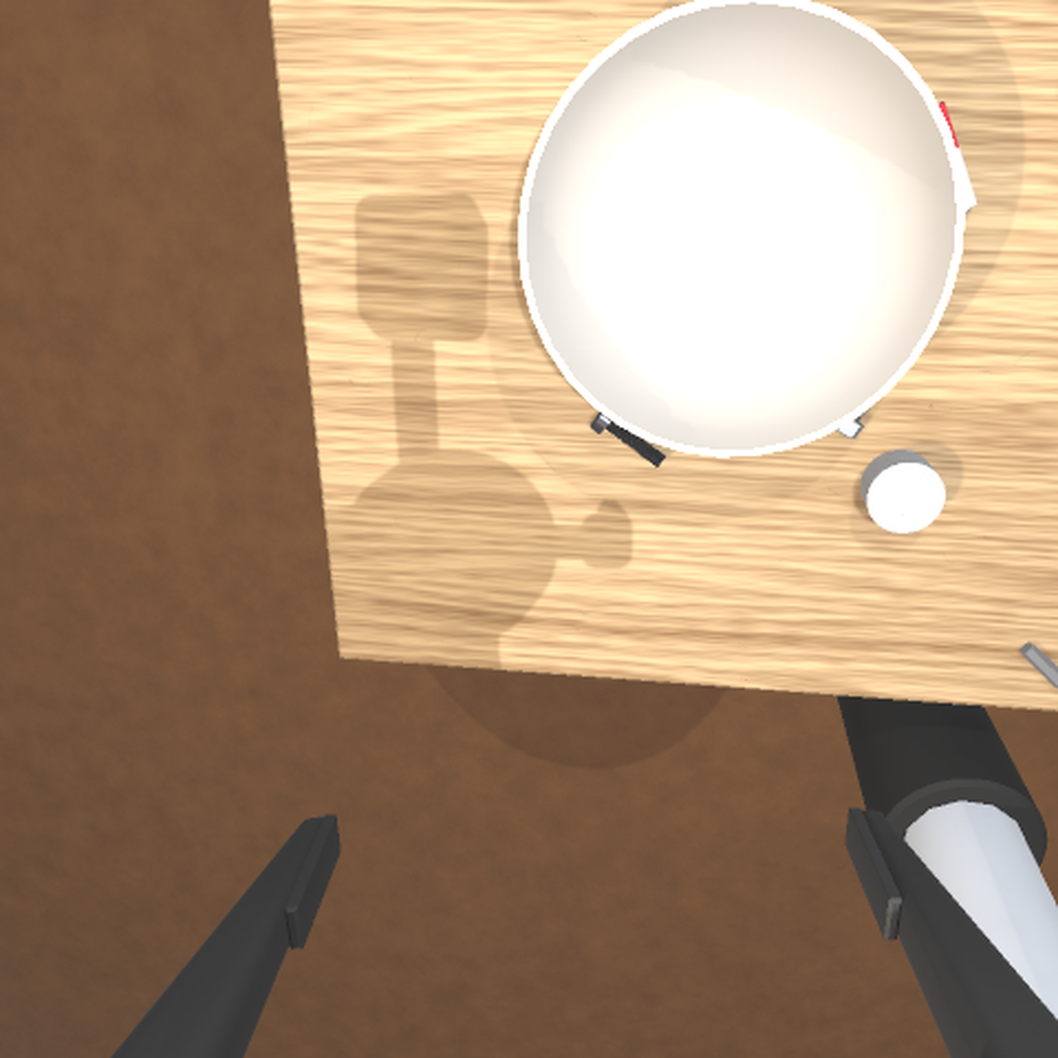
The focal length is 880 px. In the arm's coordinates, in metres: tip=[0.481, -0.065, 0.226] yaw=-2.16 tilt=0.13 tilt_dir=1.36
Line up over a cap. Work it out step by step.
Cap: at (902, 492)
Spot straight below the gripper: (659, 418)
Error right in the picture ≈ 0.113 m
Error up in the picture ≈ -0.039 m
Picture right, in the arm's axes = (cos(yaw), sin(yaw)) = (cos(-2.16), sin(-2.16)) = (-0.556, -0.831)
Picture up, in the arm's axes = (-sin(yaw), cos(yaw)) = (0.831, -0.556)
Move = error right * picture right + error up * picture up = 0.113 * (-0.556, -0.831) + (-0.039) * (0.831, -0.556) = (-0.095, -0.072) m
New position = tip + move = (0.481, -0.065) + (-0.095, -0.072) = (0.386, -0.137) m
Distance to move = sqrt((-0.095)^2 + (-0.072)^2) = 0.119 m
Lined up before moving (within 0.02 m)? 0.119 >= 0.02, so no
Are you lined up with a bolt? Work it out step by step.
Bolt: at (629, 439)
Spot straight below the gripper: (659, 418)
Error right in the picture ≈ -0.016 m
Error up in the picture ≈ -0.019 m
Picture right, in the arm's axes = (cos(yaw), sin(yaw)) = (cos(-2.16), sin(-2.16)) = (-0.556, -0.831)
Picture up, in the arm's axes = (-sin(yaw), cos(yaw)) = (0.831, -0.556)
Move = error right * picture right + error up * picture up = -0.016 * (-0.556, -0.831) + (-0.019) * (0.831, -0.556) = (-0.007, 0.024) m
New position = tip + move = (0.481, -0.065) + (-0.007, 0.024) = (0.474, -0.041) m
Distance to move = sqrt((-0.007)^2 + 0.024^2) = 0.025 m
Lined up (within 0.02 m)? 0.025 >= 0.02, so no
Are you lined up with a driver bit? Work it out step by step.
Driver bit: at (1045, 666)
Spot straight below the gripper: (659, 418)
Error right in the picture ≈ 0.198 m
Error up in the picture ≈ -0.136 m
Picture right, in the arm's axes = (cos(yaw), sin(yaw)) = (cos(-2.16), sin(-2.16)) = (-0.556, -0.831)
Picture up, in the arm's axes = (-sin(yaw), cos(yaw)) = (0.831, -0.556)
Move = error right * picture right + error up * picture up = 0.198 * (-0.556, -0.831) + (-0.136) * (0.831, -0.556) = (-0.223, -0.089) m
New position = tip + move = (0.481, -0.065) + (-0.223, -0.089) = (0.258, -0.154) m
Distance to move = sqrt((-0.223)^2 + (-0.089)^2) = 0.240 m
Lined up (within 0.02 m)? 0.240 >= 0.02, so no
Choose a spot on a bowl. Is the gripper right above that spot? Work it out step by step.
Bowl: at (741, 225)
Spot straight below the gripper: (659, 418)
Error right in the picture ≈ 0.032 m
Error up in the picture ≈ 0.078 m
Picture right, in the arm's axes = (cos(yaw), sin(yaw)) = (cos(-2.16), sin(-2.16)) = (-0.556, -0.831)
Picture up, in the arm's axes = (-sin(yaw), cos(yaw)) = (0.831, -0.556)
Move = error right * picture right + error up * picture up = 0.032 * (-0.556, -0.831) + 0.078 * (0.831, -0.556) = (0.047, -0.070) m
New position = tip + move = (0.481, -0.065) + (0.047, -0.070) = (0.528, -0.135) m
Distance to move = sqrt(0.047^2 + (-0.070)^2) = 0.084 m
Lined up (within 0.02 m)? 0.084 >= 0.02, so no
